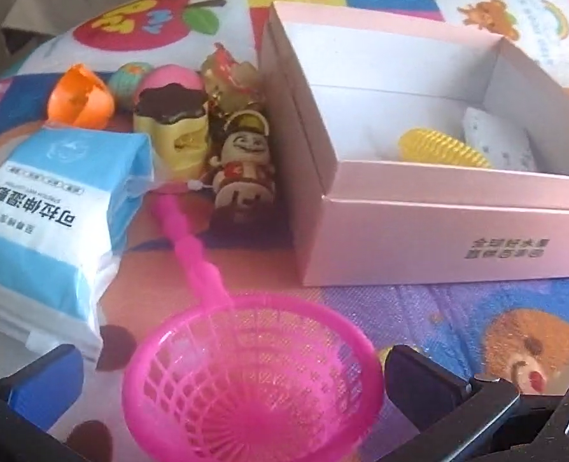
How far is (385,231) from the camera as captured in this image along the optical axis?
193mm

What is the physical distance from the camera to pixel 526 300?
0.746 feet

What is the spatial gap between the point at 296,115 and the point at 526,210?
0.115 meters

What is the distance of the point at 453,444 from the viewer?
72 mm

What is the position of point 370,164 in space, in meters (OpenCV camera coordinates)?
(0.032, -0.024, 0.172)

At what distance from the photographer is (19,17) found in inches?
35.43

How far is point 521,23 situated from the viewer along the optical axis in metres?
0.441

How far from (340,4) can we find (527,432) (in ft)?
1.434

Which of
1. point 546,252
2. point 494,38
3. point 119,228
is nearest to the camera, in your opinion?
point 119,228

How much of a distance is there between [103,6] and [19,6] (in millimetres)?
264

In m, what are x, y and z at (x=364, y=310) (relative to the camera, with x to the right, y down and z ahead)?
(0.036, 0.035, 0.209)

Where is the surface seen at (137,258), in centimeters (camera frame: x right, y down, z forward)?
(-6.8, 1.3, 21.3)

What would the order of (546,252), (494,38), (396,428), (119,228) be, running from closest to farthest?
(396,428) → (119,228) → (546,252) → (494,38)

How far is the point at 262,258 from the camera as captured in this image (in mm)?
223

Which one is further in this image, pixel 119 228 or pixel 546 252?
pixel 546 252

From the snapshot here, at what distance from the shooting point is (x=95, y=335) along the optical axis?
0.504 ft

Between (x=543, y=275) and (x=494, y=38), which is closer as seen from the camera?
(x=543, y=275)

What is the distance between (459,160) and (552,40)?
1.045 feet

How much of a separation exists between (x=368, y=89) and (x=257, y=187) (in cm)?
18.5

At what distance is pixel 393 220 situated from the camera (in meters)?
0.189

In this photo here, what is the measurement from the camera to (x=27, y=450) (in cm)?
6.3

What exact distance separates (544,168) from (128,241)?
28.2 centimetres

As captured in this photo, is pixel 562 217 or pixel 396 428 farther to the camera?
pixel 562 217
